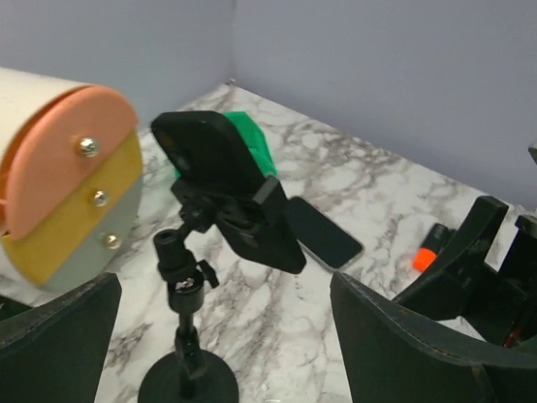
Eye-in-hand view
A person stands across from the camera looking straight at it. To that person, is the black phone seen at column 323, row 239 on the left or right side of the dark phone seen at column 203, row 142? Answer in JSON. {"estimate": "left"}
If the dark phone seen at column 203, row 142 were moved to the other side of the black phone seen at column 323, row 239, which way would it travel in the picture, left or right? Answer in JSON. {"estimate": "right"}
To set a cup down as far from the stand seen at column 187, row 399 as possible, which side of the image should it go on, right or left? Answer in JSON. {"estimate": "right"}
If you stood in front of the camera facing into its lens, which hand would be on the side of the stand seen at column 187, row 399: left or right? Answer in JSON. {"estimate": "right"}
